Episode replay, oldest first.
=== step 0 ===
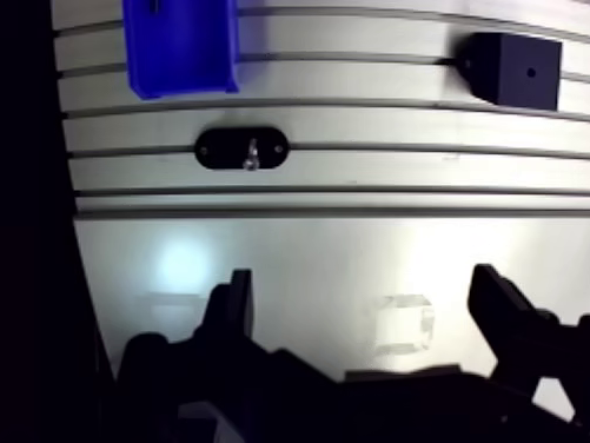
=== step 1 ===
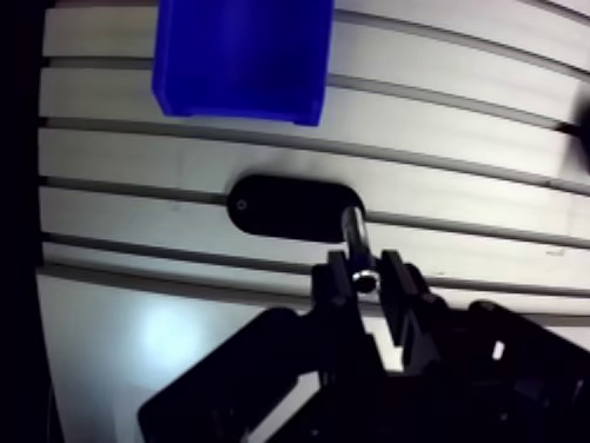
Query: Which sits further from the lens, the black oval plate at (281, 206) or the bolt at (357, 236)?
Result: The black oval plate.
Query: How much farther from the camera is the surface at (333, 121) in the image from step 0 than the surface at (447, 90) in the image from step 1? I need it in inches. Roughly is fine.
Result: 6 in.
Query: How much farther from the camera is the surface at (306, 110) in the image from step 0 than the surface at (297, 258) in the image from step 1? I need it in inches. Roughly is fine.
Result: 5 in.
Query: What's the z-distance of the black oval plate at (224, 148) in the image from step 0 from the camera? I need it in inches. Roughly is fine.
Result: 19 in.
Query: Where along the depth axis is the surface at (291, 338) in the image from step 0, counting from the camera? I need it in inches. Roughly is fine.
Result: 23 in.
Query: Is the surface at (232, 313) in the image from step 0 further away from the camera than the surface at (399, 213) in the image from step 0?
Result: Nope.
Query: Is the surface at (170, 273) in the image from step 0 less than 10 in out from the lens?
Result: Nope.
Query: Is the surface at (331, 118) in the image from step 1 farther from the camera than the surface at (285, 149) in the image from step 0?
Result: Nope.
